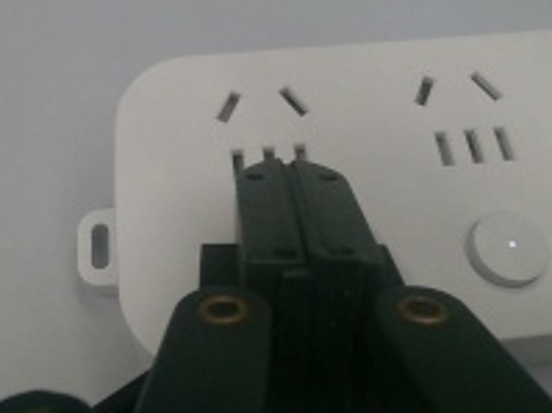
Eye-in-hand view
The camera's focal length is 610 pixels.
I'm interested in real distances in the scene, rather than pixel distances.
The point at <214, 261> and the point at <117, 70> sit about 9.5 centimetres from each other.
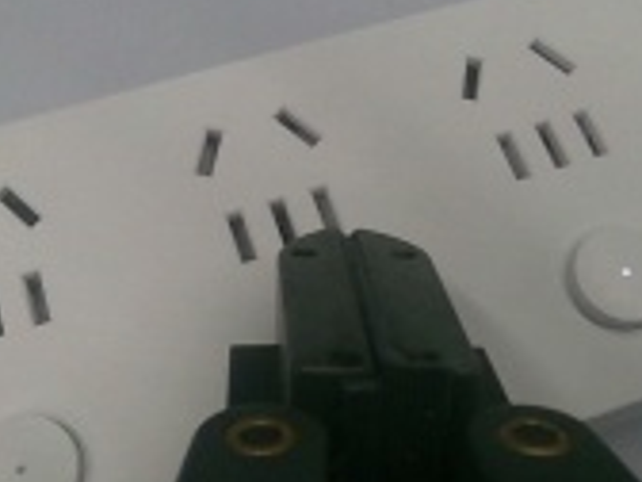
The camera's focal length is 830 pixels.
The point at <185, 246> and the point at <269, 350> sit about 2.8 centimetres from each other.
